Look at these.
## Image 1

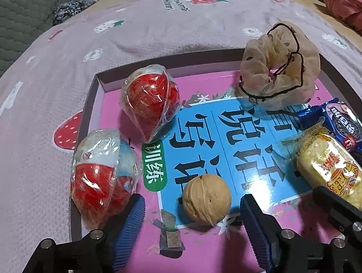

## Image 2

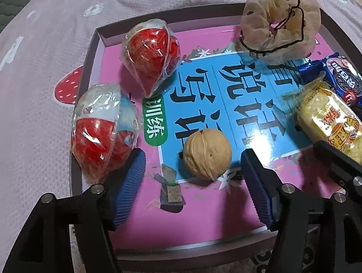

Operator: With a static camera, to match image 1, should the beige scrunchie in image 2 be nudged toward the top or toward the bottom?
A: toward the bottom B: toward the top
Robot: A
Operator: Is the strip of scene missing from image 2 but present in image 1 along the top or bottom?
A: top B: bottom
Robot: A
